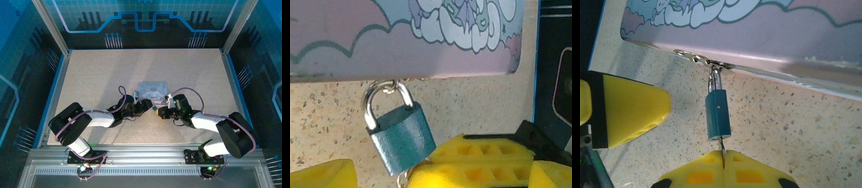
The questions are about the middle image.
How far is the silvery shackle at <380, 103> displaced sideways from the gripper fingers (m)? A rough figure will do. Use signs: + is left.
+0.04
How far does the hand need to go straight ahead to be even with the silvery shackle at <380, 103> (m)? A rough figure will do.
0.08
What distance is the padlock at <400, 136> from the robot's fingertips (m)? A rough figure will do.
0.03
